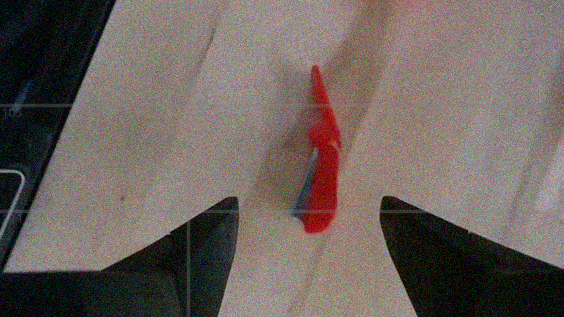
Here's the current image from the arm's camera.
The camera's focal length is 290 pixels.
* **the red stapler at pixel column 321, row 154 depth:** 126 millimetres
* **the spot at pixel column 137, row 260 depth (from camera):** 61 millimetres
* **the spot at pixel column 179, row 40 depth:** 139 millimetres
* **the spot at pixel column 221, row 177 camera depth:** 138 millimetres
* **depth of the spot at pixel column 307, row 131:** 138 millimetres
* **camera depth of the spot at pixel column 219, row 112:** 138 millimetres
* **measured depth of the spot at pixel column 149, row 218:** 138 millimetres
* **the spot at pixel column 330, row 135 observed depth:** 129 millimetres
